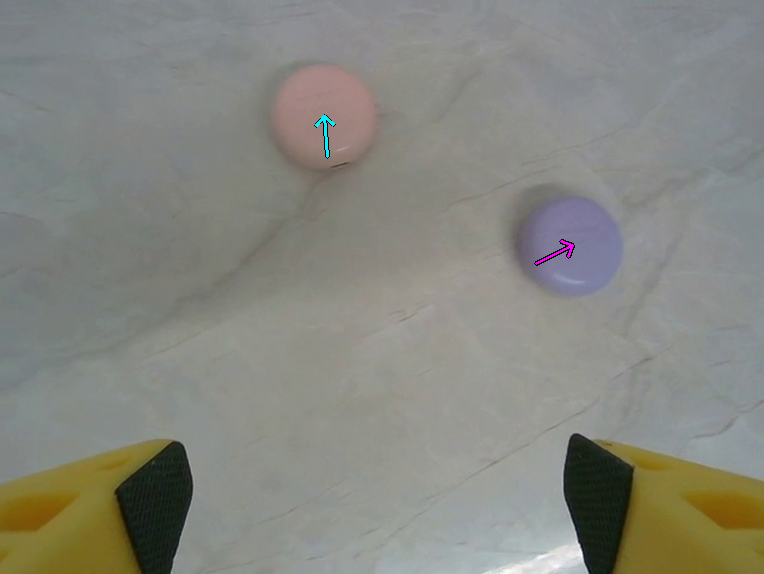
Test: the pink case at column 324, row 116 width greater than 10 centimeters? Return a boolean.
false

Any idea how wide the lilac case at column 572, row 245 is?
5.0 centimeters

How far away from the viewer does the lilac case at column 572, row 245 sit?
23.0 centimeters

